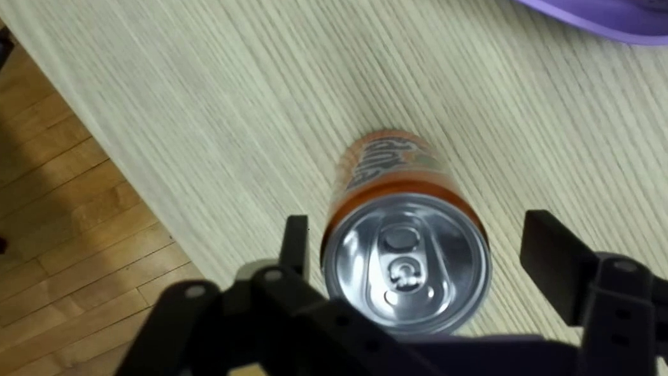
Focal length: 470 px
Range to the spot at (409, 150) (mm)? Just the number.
194
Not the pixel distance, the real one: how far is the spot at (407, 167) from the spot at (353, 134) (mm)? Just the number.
83
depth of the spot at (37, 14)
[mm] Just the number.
241
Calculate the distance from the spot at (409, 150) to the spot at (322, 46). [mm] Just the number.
78
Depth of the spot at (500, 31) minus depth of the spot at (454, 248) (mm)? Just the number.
80
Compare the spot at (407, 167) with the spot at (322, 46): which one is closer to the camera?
spot at (407, 167)
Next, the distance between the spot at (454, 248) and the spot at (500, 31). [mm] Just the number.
131
